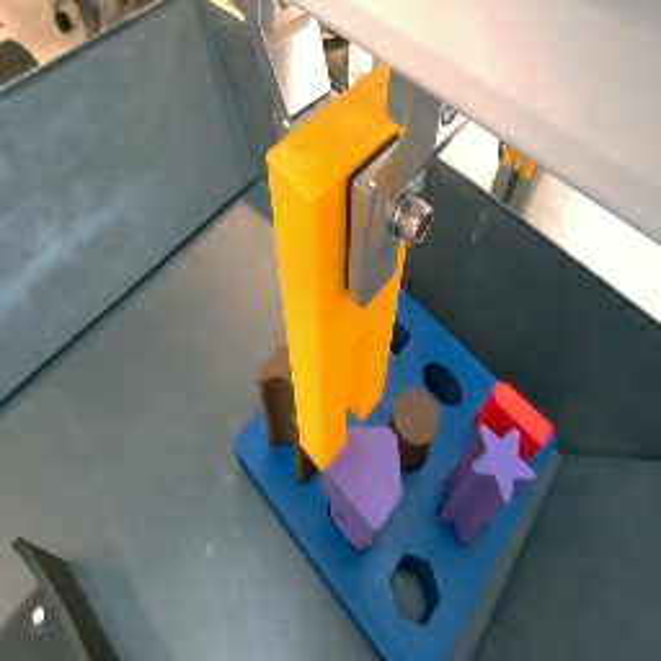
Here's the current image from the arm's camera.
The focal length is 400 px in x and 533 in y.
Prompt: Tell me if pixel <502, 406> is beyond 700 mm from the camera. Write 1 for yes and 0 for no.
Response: 0

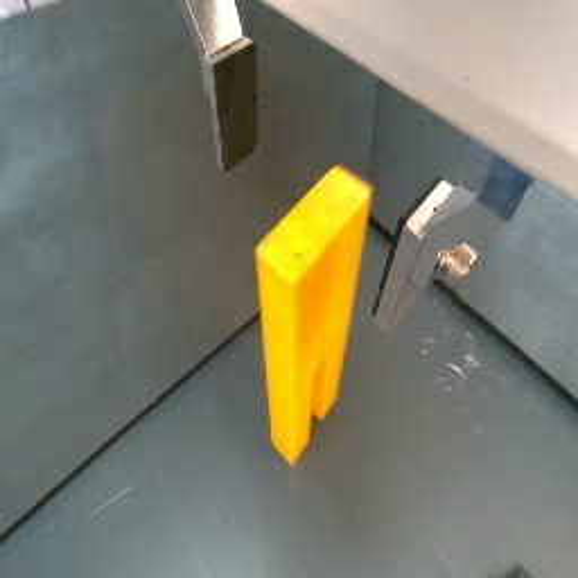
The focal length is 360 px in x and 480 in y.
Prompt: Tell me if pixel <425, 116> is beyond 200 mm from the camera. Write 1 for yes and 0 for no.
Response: 1

